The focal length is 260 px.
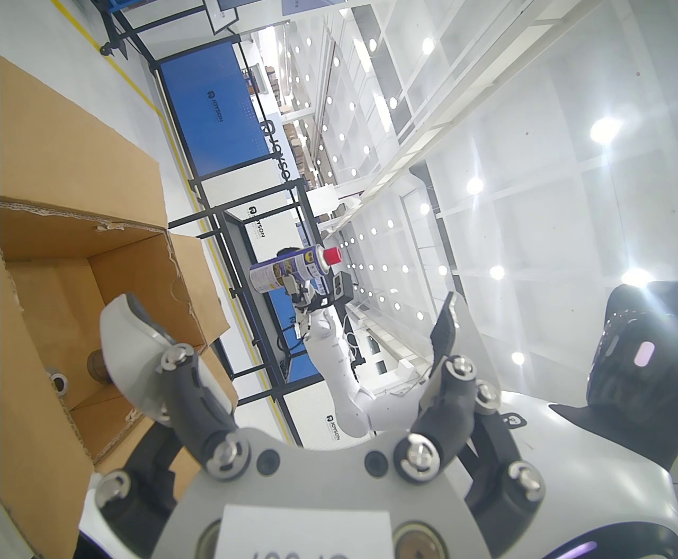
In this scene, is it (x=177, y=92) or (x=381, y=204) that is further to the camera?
(x=381, y=204)

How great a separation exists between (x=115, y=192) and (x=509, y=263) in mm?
4769

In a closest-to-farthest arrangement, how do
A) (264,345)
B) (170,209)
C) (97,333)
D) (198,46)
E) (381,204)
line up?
(97,333) → (264,345) → (170,209) → (198,46) → (381,204)

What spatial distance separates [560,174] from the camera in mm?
2944

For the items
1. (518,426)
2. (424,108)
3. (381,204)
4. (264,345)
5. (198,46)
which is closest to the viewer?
(518,426)

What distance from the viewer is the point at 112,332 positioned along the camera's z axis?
0.282ft

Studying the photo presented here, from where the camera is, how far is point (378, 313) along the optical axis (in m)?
6.788

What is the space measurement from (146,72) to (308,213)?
133.15 inches

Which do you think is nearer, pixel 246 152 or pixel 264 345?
pixel 264 345

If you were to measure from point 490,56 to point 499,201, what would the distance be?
185.6 cm

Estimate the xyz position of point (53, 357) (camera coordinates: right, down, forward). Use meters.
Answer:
(-0.378, 0.103, 0.326)

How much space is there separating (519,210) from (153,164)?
444.2 cm

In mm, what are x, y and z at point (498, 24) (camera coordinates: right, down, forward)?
(1975, -2938, 2553)

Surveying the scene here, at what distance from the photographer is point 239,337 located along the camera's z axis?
120.64 inches

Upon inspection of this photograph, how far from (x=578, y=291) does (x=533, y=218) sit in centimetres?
112.2

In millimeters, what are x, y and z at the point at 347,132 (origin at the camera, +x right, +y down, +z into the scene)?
(519, -3397, 5604)

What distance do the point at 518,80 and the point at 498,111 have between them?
1.448 feet

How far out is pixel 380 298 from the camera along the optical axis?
675.4 centimetres

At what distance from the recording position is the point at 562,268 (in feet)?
10.465

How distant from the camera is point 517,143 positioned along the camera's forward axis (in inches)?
129.76

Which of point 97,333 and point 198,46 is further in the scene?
point 198,46

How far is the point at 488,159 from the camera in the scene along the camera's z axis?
3702mm

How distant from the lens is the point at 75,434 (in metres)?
0.182
